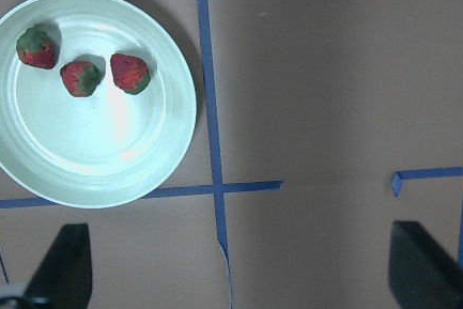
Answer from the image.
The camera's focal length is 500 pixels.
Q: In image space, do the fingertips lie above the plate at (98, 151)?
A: no
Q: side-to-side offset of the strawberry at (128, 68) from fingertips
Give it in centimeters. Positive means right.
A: -7.9
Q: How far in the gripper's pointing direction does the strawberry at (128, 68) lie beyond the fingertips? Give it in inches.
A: 10.5
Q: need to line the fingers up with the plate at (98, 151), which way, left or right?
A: left
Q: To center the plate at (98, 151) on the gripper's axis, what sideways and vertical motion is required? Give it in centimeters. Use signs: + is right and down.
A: -11.6, 6.0
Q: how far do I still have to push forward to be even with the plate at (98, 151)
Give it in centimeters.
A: 29.9
